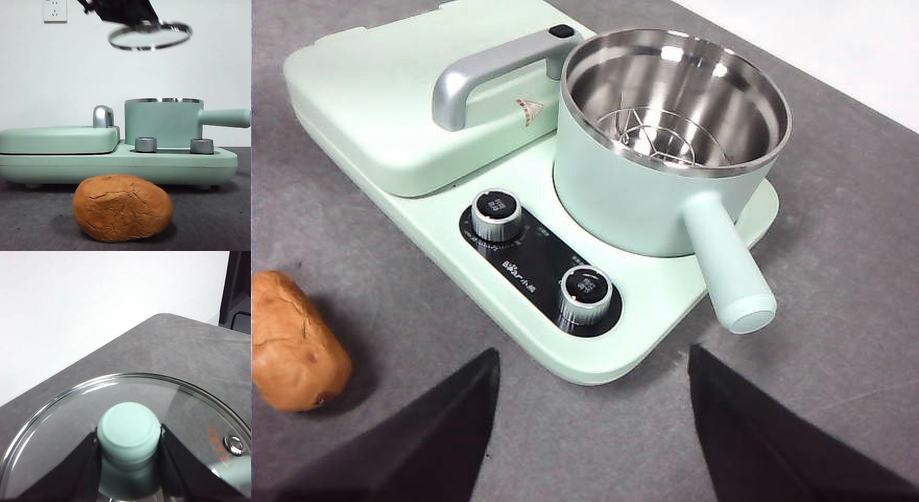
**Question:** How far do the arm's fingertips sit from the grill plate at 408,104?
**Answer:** Around 11.7 in, I'd say.

